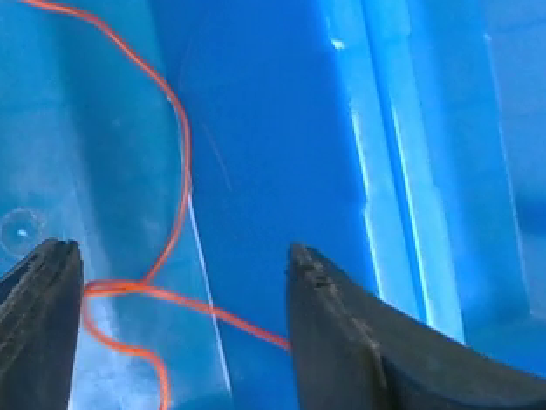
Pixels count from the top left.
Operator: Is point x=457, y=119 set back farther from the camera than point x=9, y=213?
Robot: Yes.
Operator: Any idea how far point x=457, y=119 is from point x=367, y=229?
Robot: 16.5 centimetres.
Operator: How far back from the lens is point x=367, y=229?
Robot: 15.8 centimetres.
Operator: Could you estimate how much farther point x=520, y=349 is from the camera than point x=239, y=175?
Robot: 9.1 centimetres.
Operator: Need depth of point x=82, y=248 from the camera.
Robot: 23.6 centimetres.
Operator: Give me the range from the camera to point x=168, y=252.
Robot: 25.0 centimetres.
